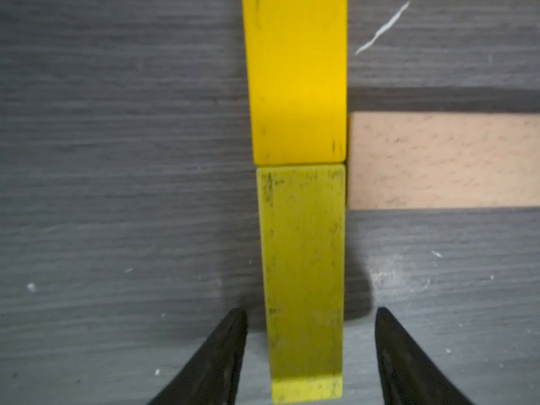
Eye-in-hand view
### camera view, up or down, to get the fingers pointed at the yellow block at pixel (295, 31)
up

### I'd like the distance from the camera to the yellow block at pixel (295, 31).
0.058 m

